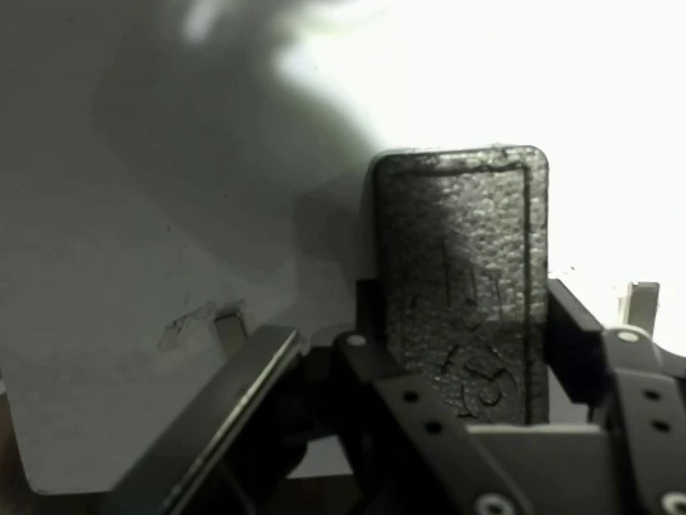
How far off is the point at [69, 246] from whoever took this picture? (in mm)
195
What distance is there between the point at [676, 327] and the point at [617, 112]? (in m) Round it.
0.08
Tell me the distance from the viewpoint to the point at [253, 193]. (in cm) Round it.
19
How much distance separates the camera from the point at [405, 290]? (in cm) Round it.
15
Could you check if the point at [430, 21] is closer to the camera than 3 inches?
No
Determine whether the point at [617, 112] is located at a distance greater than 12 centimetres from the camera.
Yes
